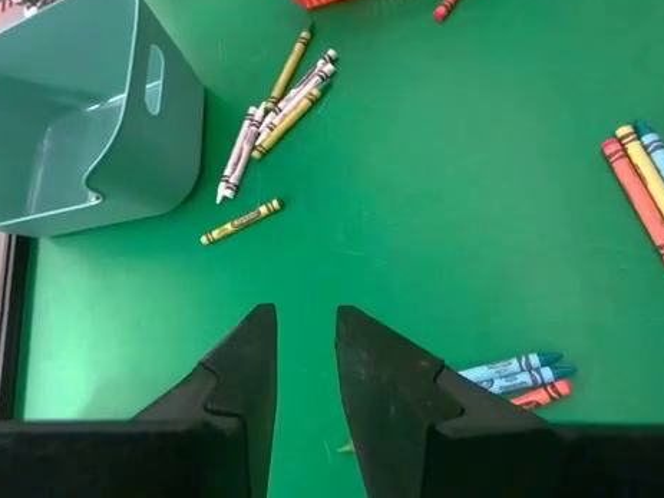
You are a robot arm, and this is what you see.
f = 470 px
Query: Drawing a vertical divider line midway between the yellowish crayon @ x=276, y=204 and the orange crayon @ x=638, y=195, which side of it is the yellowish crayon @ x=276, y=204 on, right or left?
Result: left
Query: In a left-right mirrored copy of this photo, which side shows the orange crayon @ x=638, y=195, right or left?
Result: left
